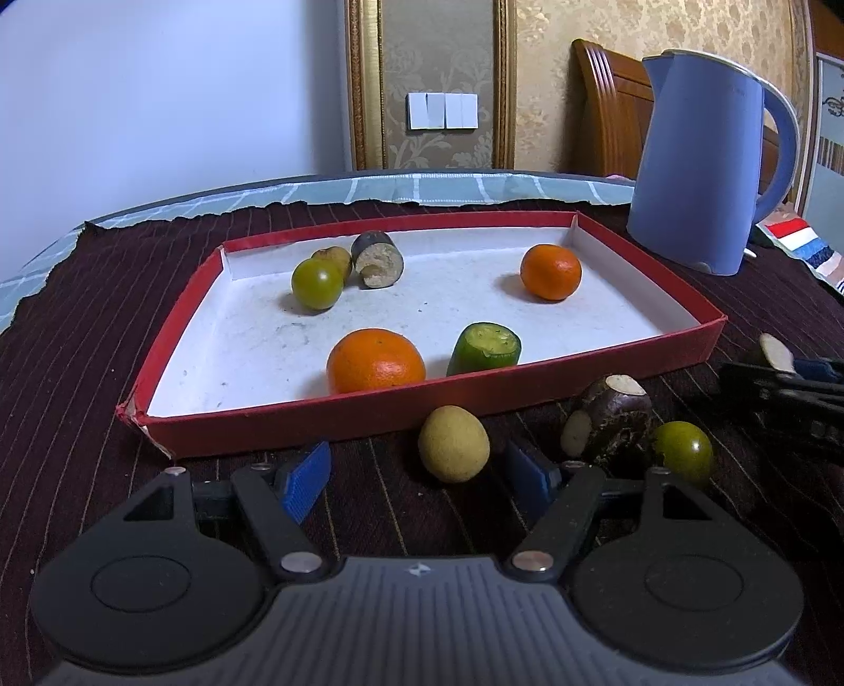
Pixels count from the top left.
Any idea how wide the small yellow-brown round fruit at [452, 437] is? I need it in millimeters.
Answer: 28 mm.
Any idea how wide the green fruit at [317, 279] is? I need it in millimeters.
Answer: 33 mm.
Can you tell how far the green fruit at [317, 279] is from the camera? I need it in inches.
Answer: 9.3 in.
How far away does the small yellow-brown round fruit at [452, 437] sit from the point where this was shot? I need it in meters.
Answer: 0.141 m.
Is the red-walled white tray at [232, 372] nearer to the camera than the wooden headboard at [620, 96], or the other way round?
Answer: The red-walled white tray.
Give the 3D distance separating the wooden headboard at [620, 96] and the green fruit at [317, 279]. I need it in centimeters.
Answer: 109.6 cm.
